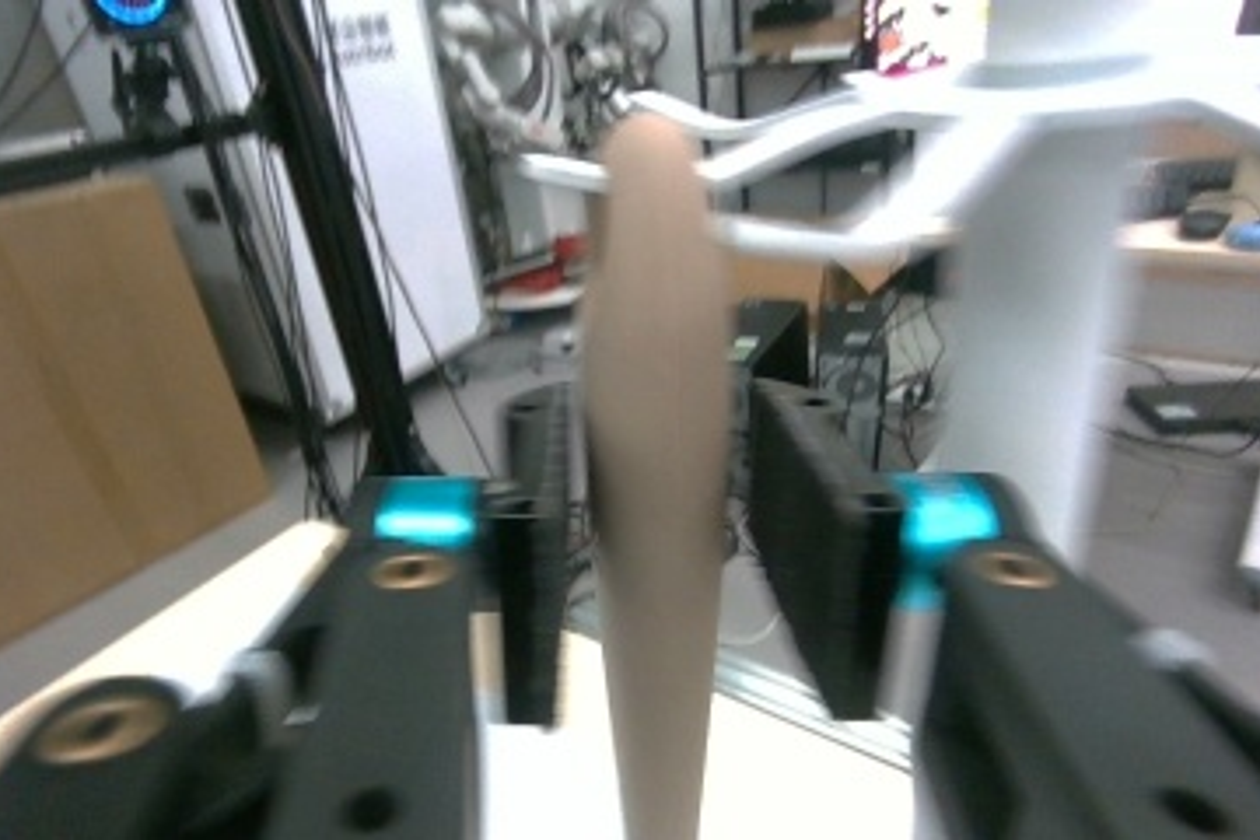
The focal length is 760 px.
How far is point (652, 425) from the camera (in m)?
0.092
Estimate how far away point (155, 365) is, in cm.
183.0
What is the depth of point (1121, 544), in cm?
150.6
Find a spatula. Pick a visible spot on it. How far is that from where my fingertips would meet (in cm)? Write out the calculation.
Where the fingertips would meet: pixel (644, 463), depth ~ 11.2 cm
Spatula: pixel (656, 488), depth ~ 9.4 cm
Forward = object depth - fingertip depth = 9.4 - 11.2 = -1.8 cm
Right of the fingertips ~ 0.0 cm
Down from the fingertips ~ 0.2 cm
Straight-line distance = sqrt(forward**2 + right**2 + down**2) = sqrt((-1.8)**2 + 0.0**2 + 0.2**2) = 1.8 cm
